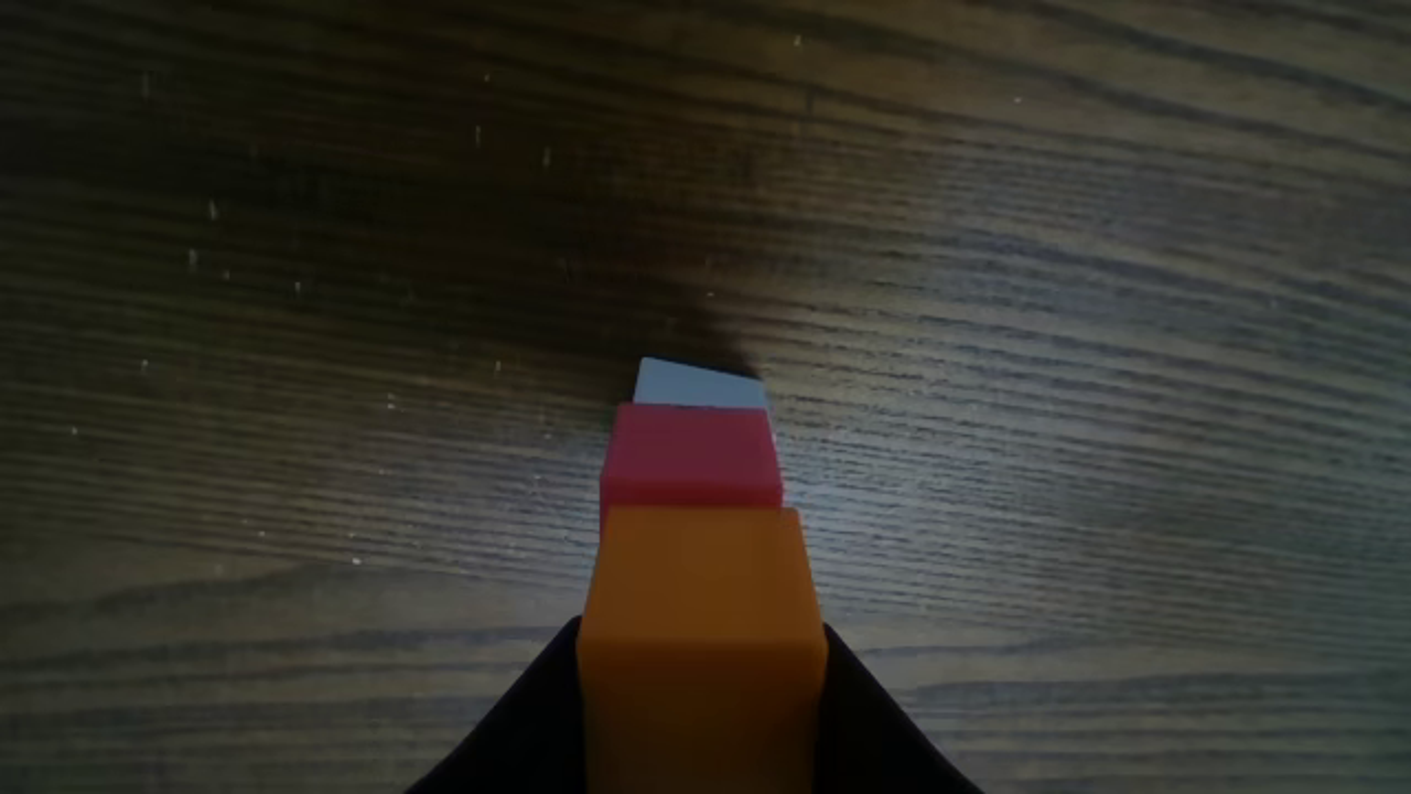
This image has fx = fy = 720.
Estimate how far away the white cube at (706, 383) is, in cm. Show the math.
Real size ≈ 2.6 cm
Opposite edges: (638, 381), (762, 386)
Size in the image = sqrt((762 - 638)^2 + (386 - 381)^2) = 124 px
Distance = focal length * real size / size in the image = 720 * 2.6 / 124 = 15.1 cm
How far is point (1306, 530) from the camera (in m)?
0.163
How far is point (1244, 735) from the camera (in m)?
0.185
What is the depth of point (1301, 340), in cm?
14.7
